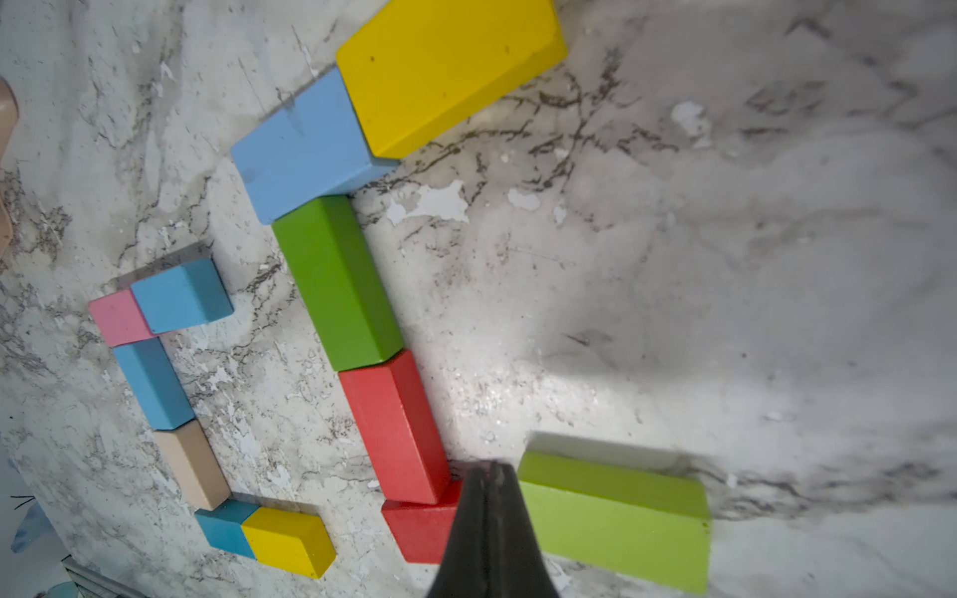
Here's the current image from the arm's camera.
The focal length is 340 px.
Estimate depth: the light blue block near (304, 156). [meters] 0.114 m.
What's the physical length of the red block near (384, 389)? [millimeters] 60 mm.
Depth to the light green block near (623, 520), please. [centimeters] 10.8 cm.
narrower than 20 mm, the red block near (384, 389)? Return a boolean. False
